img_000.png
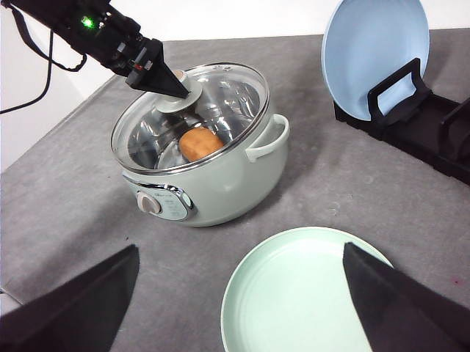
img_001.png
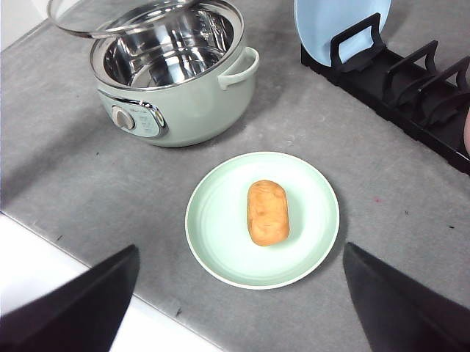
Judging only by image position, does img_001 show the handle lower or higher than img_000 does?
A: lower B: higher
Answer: B
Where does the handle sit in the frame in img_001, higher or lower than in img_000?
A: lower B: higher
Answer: B
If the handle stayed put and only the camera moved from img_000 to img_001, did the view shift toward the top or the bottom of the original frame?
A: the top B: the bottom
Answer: B
